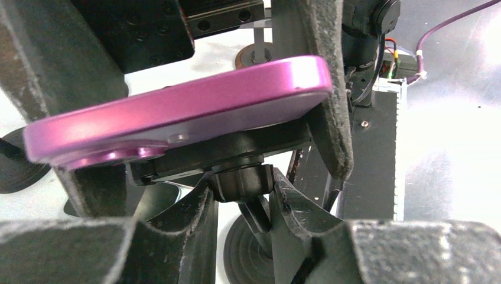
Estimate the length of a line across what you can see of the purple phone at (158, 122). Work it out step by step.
True size ~ 6.5 cm
Opposite edges: (27, 156), (330, 79)
Size in pixels = sqrt((330 - 27)**2 + (156 - 79)**2) = 313 px
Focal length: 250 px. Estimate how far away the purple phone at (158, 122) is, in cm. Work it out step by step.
Depth = focal length * true size / size in pixels = 250 * 6.5 / 313 = 5.2 cm
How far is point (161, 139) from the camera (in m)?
0.06
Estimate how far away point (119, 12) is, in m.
0.10
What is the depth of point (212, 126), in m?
0.07
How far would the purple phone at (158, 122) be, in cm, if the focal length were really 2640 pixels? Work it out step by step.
Depth = focal length * true size / size in pixels = 2640 * 6.5 / 313 = 54.8 cm
